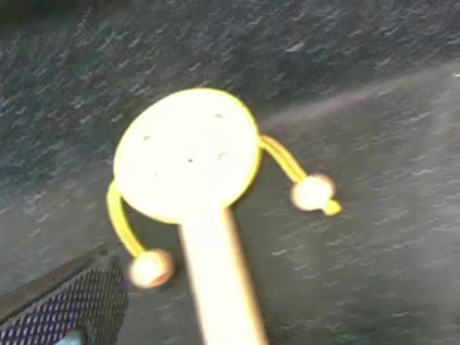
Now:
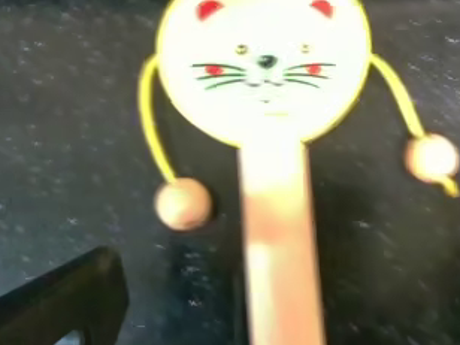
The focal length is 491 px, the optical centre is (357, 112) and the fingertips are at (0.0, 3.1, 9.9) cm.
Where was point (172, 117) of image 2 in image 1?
[133, 216]
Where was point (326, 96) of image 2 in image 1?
[234, 170]
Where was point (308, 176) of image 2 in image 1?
[233, 227]
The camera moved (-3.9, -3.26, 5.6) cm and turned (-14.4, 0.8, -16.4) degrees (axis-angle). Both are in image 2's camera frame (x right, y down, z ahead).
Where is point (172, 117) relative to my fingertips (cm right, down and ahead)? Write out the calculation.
Same point in image 1: (133, 216)
Lens distortion: small
Without the rotation = (133, 216) rotated by (14.4, -0.8, 16.4) degrees = (123, 25)
Disparity in y = 25 - 117 = -92 px
Pixels from centre = 25 - 112 = -87 px
Depth = (focal length * move down - pixels from centre * move ahead) / disparity = (491 * (-3.26) - (-87) * 5.6) / (-92) = (-1600.66 - (-487.2)) / (-92) = -1113.46 / (-92) = 12.1 cm
Right of the camera = (x - centre x) * depth / focal length = (172 - 357) * 12.1 / 491 = -4.6 cm
Down from the camera = (y - centre y) * depth / focal length = (117 - 112) * 12.1 / 491 = 0.1 cm
From the fingertips = (right, down, depth) - fingertips = (-4.6, 0.1, 12.1) - (0.0, 3.1, 9.9) = (-4.6, -3.0, 2.2) cm
Between the fingers? no
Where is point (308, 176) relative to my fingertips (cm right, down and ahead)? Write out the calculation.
Same point in image 1: (233, 227)
Lens distortion: small
Without the rotation = (233, 227) rotated by (14.4, -0.8, 16.4) degrees = (218, 64)
Disparity in y = 64 - 176 = -112 px
Pixels from centre = 64 - 112 = -48 px
Depth = (focal length * move down - pixels from centre * move ahead) / disparity = (491 * (-3.26) - (-48) * 5.6) / (-112) = (-1600.66 - (-268.8)) / (-112) = -1331.86 / (-112) = 11.9 cm
Right of the camera = (x - centre x) * depth / focal length = (308 - 357) * 11.9 / 491 = -1.2 cm
Down from the camera = (y - centre y) * depth / focal length = (176 - 112) * 11.9 / 491 = 1.6 cm
From the fingertips = (right, down, depth) - fingertips = (-1.2, 1.6, 11.9) - (0.0, 3.1, 9.9) = (-1.2, -1.5, 2.0) cm
Between the fingers? no
